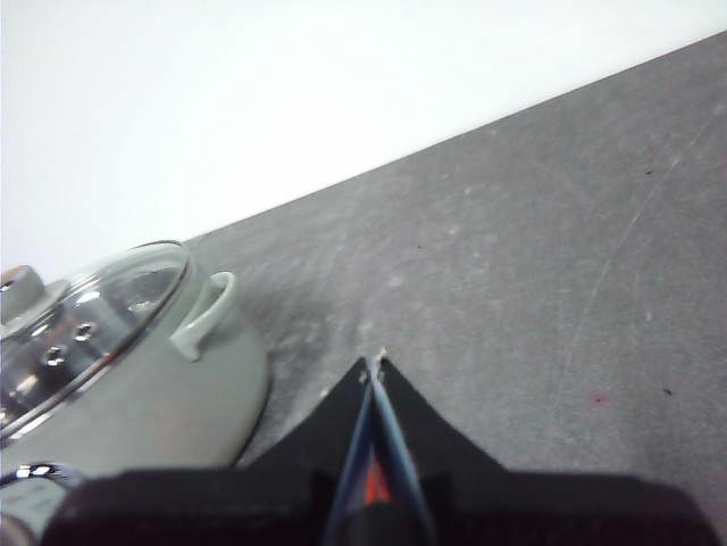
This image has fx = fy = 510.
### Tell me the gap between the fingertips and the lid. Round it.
33 centimetres.

